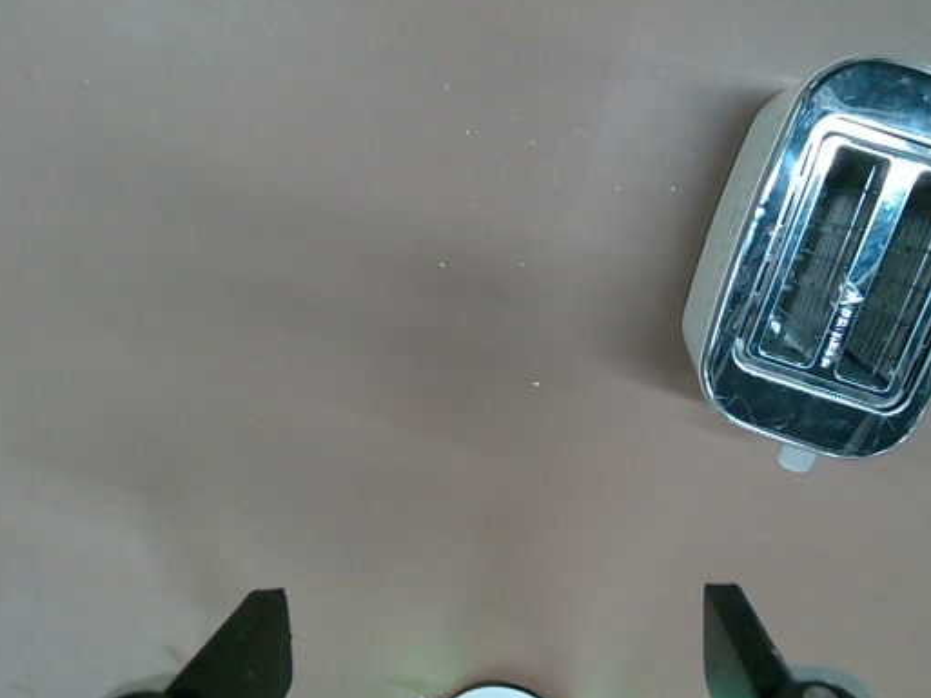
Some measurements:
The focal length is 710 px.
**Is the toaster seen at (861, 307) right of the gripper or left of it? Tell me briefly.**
Right for the toaster seen at (861, 307).

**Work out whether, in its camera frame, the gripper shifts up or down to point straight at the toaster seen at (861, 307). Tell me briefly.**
Up, in the image.

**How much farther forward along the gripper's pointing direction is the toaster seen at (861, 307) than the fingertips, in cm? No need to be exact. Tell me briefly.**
28 centimetres.

